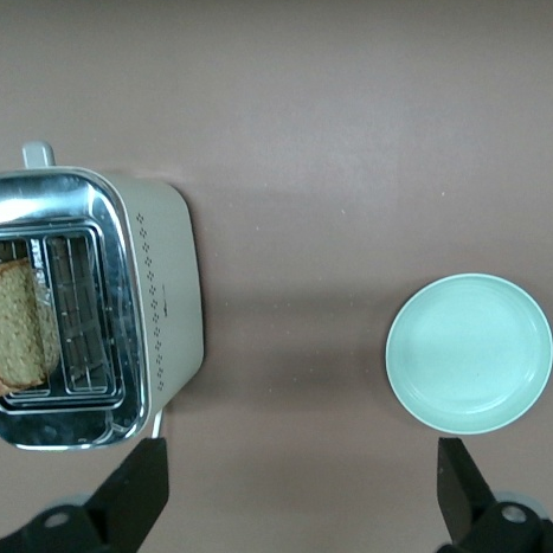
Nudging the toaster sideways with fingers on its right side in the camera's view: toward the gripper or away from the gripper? away from the gripper
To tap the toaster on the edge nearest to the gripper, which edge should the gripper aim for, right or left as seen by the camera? right
